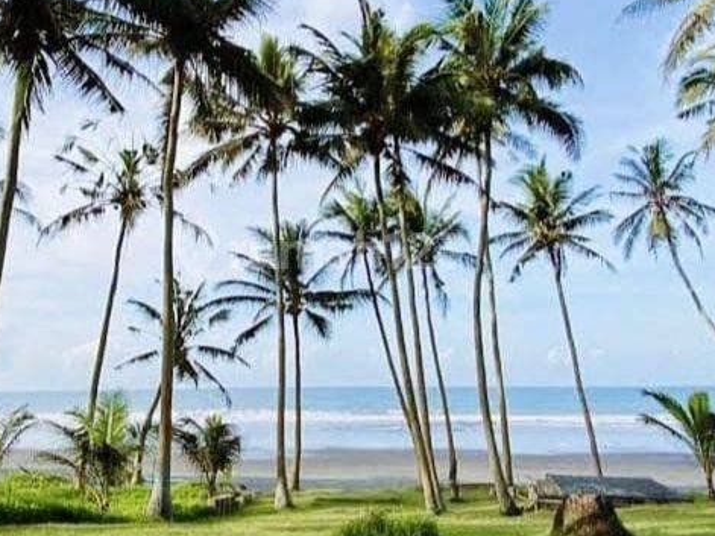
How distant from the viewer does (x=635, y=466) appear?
116 feet

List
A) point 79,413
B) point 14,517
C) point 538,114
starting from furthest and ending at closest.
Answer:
point 538,114 → point 79,413 → point 14,517

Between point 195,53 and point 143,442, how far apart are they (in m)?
10.5

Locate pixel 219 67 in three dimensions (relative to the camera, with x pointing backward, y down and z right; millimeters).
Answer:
(-9940, -2541, -1752)

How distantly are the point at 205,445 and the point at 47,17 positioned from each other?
11451 mm

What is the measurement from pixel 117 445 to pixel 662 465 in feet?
93.0

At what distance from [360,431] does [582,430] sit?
49.3 ft

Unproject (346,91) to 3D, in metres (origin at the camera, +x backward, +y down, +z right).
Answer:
(-16.54, -3.68, -0.23)

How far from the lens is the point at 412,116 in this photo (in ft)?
54.1

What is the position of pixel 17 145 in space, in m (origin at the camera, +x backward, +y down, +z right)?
(-12.73, -2.02, -5.58)

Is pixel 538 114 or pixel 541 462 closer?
pixel 538 114

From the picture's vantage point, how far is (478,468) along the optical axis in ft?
114

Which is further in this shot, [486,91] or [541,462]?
[541,462]

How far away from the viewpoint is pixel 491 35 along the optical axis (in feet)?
55.6

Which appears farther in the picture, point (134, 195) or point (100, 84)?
point (134, 195)

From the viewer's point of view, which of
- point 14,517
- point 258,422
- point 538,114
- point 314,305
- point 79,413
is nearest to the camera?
point 14,517

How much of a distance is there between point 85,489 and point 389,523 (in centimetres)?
1137

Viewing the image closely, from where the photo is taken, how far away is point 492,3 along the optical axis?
17158 mm

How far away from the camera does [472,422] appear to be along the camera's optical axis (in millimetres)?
63549

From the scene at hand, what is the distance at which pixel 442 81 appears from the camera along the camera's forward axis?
1623 cm

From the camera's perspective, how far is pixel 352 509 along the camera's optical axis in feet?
52.5

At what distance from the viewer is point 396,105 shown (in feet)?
53.7

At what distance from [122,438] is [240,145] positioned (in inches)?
291
